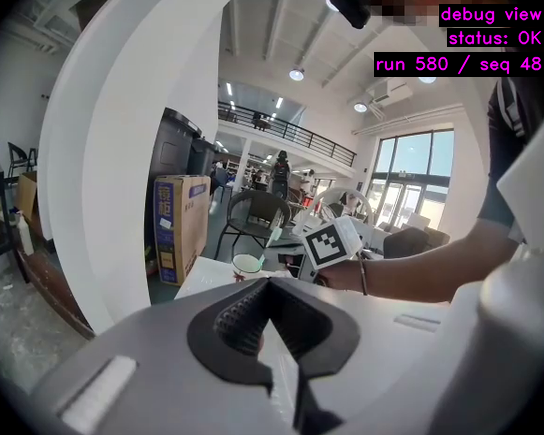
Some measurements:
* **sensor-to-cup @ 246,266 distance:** 34.7 cm
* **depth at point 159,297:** 63.8 cm
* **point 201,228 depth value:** 112.7 cm
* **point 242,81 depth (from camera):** 427.1 cm
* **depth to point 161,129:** 53.6 cm
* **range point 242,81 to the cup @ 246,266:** 693.8 cm
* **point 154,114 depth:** 27.7 cm
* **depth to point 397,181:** 430.4 cm
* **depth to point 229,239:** 170.1 cm
